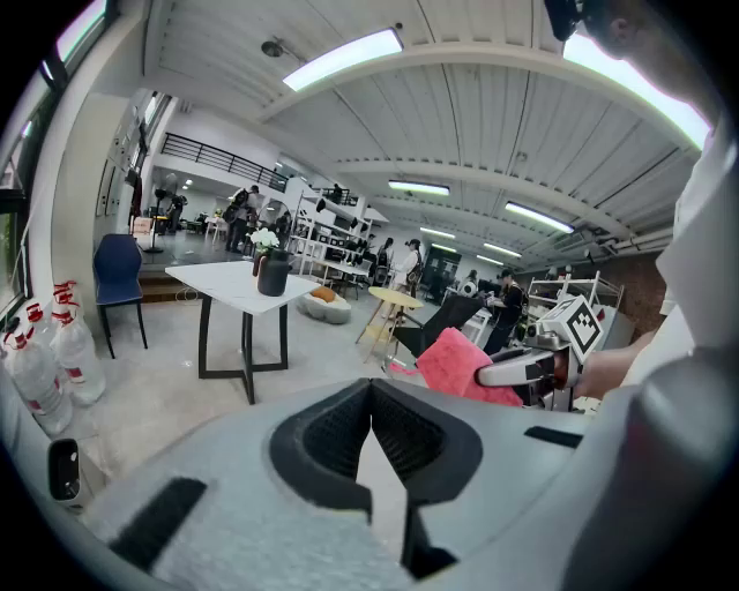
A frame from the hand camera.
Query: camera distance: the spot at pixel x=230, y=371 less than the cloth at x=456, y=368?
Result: No.
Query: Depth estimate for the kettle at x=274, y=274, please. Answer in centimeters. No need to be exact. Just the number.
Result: 73
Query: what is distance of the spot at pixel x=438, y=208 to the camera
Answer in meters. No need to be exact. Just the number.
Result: 4.25
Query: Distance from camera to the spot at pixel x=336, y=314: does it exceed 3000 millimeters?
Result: No.
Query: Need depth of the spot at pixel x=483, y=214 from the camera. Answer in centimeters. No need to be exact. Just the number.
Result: 366
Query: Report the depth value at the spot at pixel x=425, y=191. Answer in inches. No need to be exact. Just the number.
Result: 115
